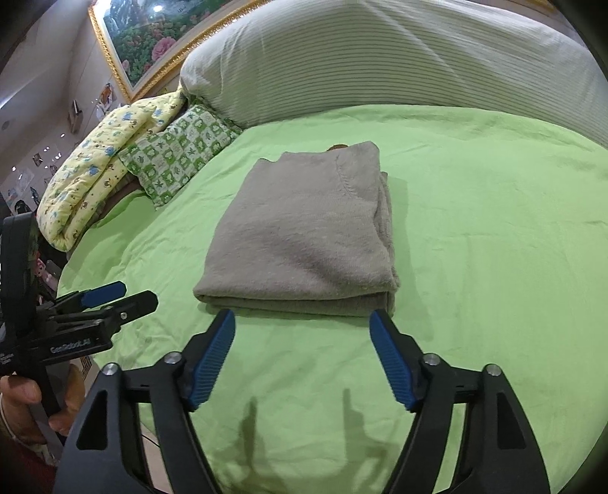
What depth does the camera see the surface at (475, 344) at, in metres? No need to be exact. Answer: 0.16 metres.
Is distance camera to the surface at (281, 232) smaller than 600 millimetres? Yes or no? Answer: Yes.
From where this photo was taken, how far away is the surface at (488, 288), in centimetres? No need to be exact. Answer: 18 centimetres.
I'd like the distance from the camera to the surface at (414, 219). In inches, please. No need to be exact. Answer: 11 inches.
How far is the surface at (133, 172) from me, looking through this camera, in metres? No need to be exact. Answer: 0.49 metres.
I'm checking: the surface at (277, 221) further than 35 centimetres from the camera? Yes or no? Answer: No.
